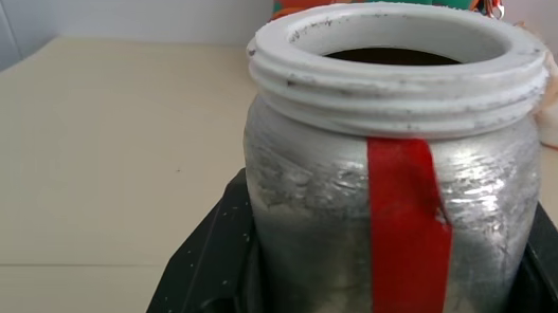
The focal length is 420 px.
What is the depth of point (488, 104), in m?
0.054
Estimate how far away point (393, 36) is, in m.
0.074
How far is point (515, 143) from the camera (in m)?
0.059
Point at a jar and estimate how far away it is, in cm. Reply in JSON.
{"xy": [321, 105], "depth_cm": 5.4}
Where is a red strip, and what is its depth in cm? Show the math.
Position in the image: (410, 229)
Edges: (373, 269), (448, 267)
Apparent span = sqrt((448 - 373)**2 + (269 - 267)**2) = 75 px
Real span ~ 1.0 cm
Distance from the camera = focal length * real span / apparent span = 420 * 1.0 / 75 = 5.6 cm
